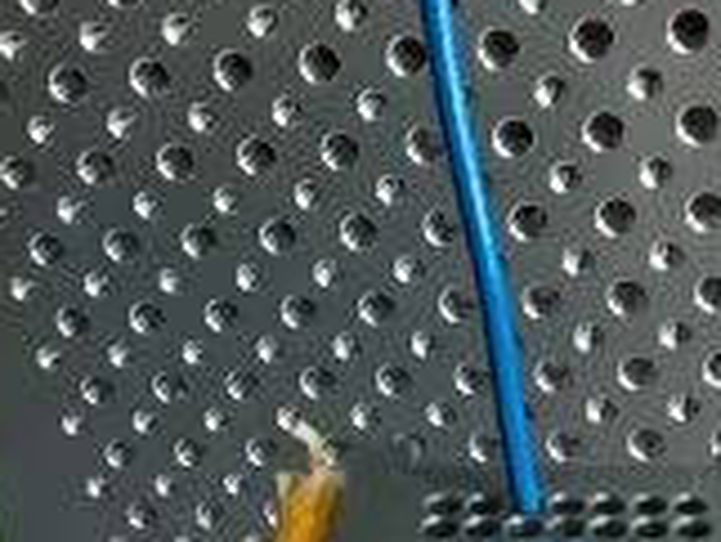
The spot at pixel <208, 414> appears at a camera distance of 35 centimeters.
The spot at pixel <24, 374> appears at a camera distance of 36 centimeters.
The spot at pixel <324, 365> appears at a camera distance of 33 centimeters.
The spot at pixel <535, 262> appears at a camera distance of 30 centimeters.
The spot at pixel <665, 284> appears at a camera distance of 30 centimeters.
The spot at pixel <208, 248> appears at a camera distance of 33 centimeters.
The estimated depth of the spot at pixel <414, 329> from the camera is 32 centimeters.
A straight line from the spot at pixel <324, 365> to the spot at pixel <665, 284> would be 9 centimeters long.
